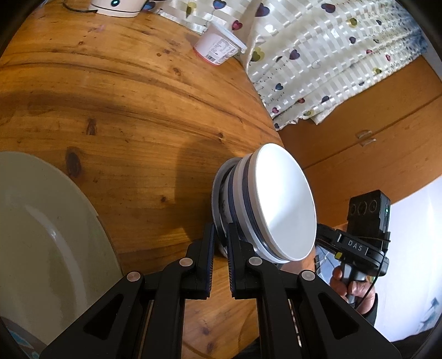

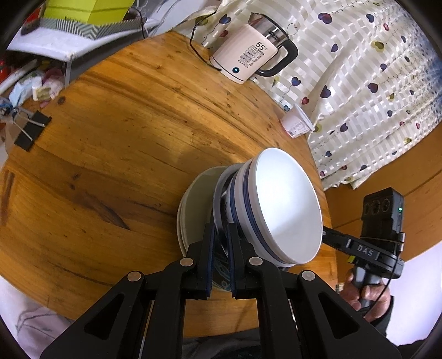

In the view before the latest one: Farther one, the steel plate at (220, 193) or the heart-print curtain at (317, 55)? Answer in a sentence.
The heart-print curtain is farther.
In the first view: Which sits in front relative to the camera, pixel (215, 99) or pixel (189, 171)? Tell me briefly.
Pixel (189, 171).
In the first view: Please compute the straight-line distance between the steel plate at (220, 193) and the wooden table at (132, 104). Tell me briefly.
Straight line: 13.6 cm.
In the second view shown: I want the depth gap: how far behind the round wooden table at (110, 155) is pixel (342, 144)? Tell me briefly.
By about 73.3 cm.
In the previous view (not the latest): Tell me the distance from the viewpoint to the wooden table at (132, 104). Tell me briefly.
Depth: 15.5 cm.
